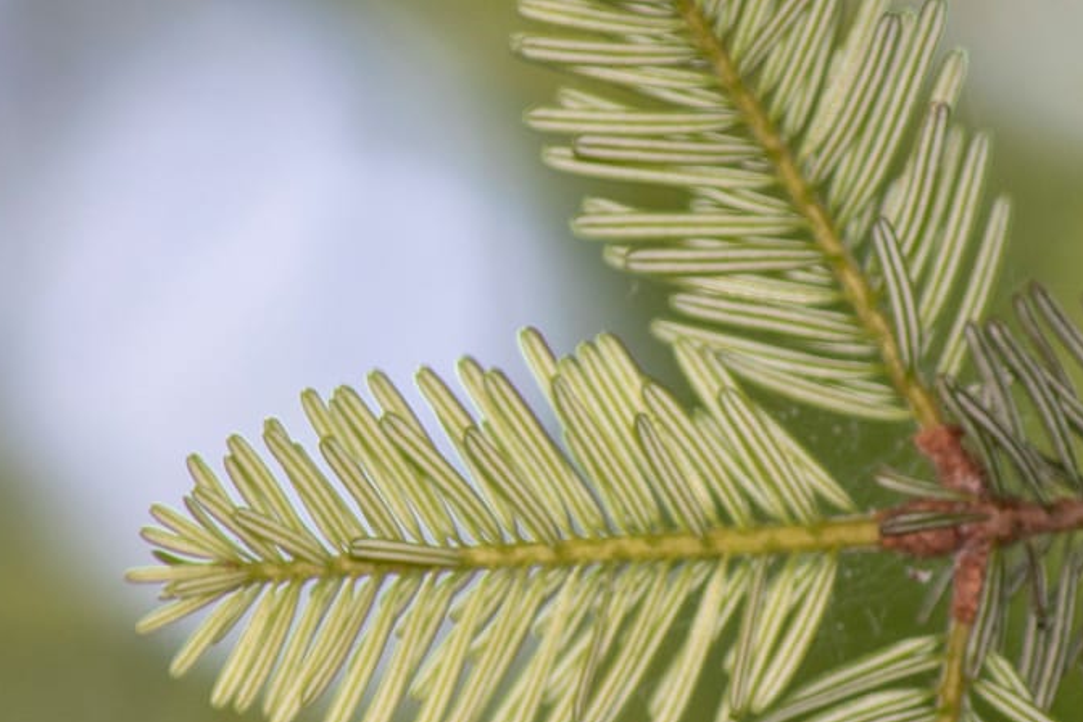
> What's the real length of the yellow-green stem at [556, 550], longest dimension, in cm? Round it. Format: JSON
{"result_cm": 7}
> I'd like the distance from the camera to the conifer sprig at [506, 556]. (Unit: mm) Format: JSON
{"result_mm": 219}
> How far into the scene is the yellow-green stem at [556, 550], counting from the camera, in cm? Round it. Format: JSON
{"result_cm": 22}
